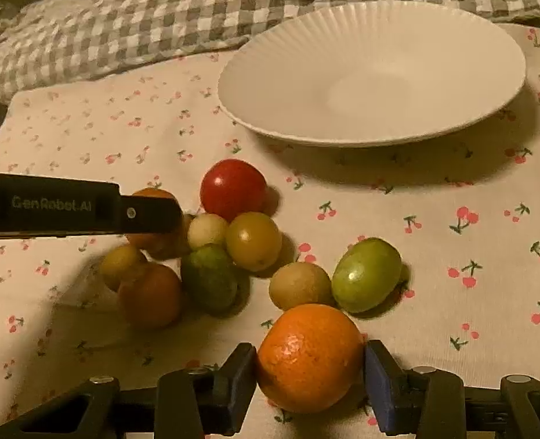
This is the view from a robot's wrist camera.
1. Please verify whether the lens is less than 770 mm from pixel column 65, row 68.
Yes
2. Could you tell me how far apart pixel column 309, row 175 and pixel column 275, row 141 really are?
The distance from pixel column 309, row 175 to pixel column 275, row 141 is 46 mm.
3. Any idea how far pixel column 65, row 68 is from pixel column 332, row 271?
From pixel column 65, row 68 to pixel column 332, row 271 it is 460 mm.
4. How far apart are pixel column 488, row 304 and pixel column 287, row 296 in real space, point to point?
The Euclidean distance from pixel column 488, row 304 to pixel column 287, row 296 measures 91 mm.
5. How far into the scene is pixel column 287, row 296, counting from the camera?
The distance between the lens and pixel column 287, row 296 is 190 mm.
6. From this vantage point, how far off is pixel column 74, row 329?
Relative to the camera, pixel column 74, row 329 sits at a depth of 228 mm.
